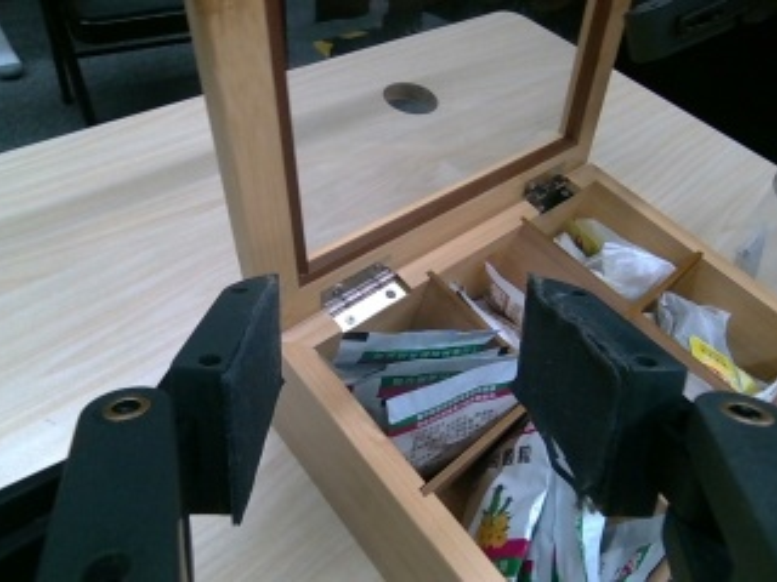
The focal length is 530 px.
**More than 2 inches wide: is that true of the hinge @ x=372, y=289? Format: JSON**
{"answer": false}

